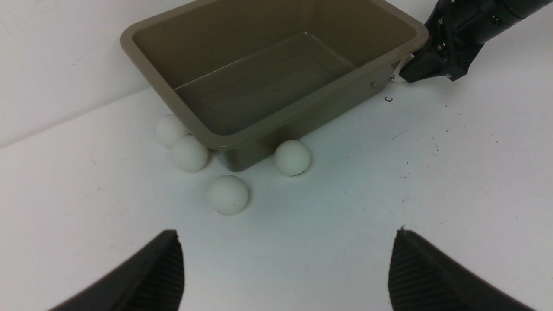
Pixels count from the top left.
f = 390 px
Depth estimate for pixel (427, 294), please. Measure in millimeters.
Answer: approx. 93 millimeters
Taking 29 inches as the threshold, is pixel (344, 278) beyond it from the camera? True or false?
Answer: false
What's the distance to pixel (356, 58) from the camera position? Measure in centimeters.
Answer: approx. 57.2 centimeters
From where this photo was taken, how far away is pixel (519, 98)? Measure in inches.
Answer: approx. 22.9 inches
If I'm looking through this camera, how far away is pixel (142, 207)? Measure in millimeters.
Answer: approx. 448 millimeters
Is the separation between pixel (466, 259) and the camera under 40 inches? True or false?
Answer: true
